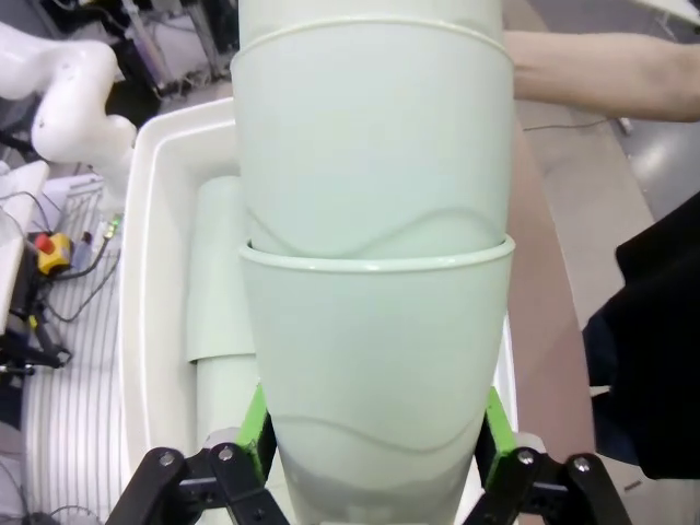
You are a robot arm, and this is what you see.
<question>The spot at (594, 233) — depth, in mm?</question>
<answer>1560 millimeters</answer>
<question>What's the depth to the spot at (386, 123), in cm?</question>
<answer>6.2 centimeters</answer>
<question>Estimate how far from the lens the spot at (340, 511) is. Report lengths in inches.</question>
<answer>3.8 inches</answer>
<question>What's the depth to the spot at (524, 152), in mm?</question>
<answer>642 millimeters</answer>
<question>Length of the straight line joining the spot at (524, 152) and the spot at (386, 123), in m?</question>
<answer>0.689 meters</answer>
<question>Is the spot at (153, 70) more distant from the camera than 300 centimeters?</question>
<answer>no</answer>
